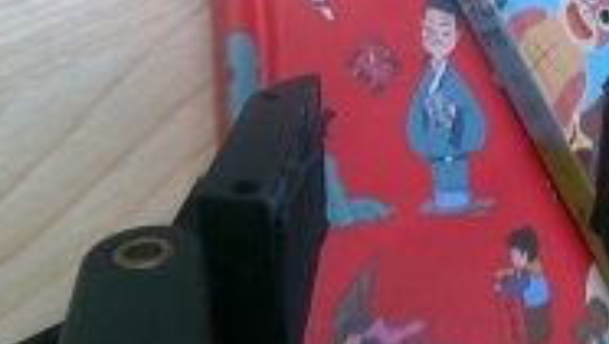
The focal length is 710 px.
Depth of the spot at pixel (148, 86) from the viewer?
That's 5.3 inches.
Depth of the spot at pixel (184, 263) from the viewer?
That's 2.9 inches.
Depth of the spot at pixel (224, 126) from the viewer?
That's 5.3 inches.
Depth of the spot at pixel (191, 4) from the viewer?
That's 5.4 inches.
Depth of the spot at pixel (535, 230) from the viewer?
That's 5.9 inches.
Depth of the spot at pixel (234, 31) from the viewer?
That's 5.1 inches.
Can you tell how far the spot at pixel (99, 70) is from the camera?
Somewhere near 5.2 inches.
